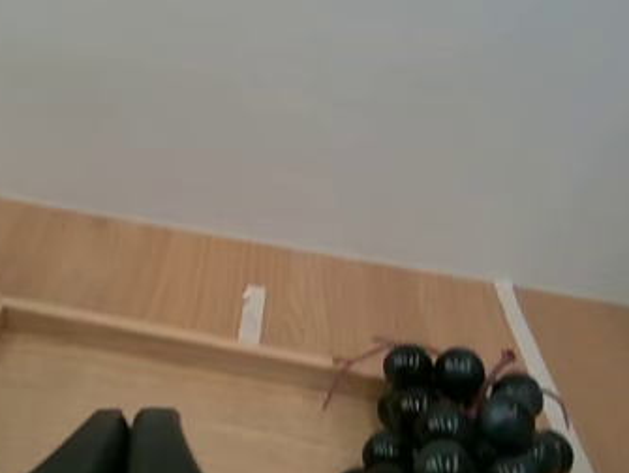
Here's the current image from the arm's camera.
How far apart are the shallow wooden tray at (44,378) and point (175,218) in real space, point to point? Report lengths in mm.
188 millimeters
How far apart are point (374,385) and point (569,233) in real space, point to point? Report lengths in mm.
210 millimeters
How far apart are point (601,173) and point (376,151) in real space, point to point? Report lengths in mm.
139 millimeters
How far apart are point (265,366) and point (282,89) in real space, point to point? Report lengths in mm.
183 millimeters
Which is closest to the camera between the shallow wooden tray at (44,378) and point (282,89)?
The shallow wooden tray at (44,378)
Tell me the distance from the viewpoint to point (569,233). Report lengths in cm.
49.7 centimeters
